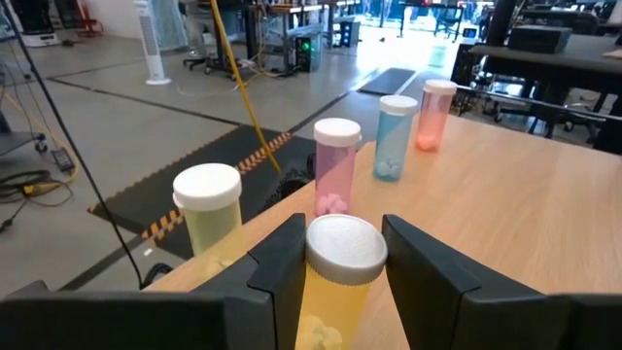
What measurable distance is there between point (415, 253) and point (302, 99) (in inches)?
135.72

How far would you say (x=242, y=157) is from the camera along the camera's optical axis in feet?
7.55

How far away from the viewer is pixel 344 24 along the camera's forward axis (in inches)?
208.25

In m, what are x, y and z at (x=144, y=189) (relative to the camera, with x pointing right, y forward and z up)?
(-1.049, 1.942, -0.066)

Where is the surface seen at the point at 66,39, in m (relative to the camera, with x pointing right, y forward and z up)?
(-4.109, 5.180, 2.312)

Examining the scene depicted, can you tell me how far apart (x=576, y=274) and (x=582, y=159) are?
0.568 ft

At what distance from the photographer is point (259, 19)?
4.05 metres

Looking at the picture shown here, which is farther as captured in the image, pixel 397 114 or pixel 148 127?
pixel 148 127

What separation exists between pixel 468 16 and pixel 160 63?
15.268 feet

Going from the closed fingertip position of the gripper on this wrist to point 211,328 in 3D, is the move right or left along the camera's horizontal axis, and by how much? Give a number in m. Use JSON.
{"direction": "left", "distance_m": 0.022}

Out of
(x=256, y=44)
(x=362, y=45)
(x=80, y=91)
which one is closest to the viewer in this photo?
(x=80, y=91)

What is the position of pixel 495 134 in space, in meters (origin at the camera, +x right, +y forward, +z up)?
(0.192, 0.331, 0.046)

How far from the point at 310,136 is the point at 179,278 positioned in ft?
8.24

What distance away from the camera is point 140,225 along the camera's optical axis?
1.66 meters

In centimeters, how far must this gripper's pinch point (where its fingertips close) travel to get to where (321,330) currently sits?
3.6

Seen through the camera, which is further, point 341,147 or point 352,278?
point 341,147

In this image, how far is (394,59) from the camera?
483.5 centimetres

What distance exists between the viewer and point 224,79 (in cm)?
396.3

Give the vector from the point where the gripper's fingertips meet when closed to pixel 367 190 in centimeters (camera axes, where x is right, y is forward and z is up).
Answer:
(3.0, 12.4, 1.0)

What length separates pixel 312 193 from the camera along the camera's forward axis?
22.7 cm

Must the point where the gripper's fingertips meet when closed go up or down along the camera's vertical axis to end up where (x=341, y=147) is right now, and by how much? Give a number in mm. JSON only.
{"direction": "up", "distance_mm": 36}

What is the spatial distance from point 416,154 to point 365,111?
2.97m

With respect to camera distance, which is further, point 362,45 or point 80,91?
point 362,45

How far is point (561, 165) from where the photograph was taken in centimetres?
27.6

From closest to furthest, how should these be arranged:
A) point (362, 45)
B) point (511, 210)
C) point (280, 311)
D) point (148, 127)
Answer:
point (280, 311)
point (511, 210)
point (148, 127)
point (362, 45)

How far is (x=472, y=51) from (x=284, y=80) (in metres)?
3.34

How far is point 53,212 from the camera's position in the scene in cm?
175.4
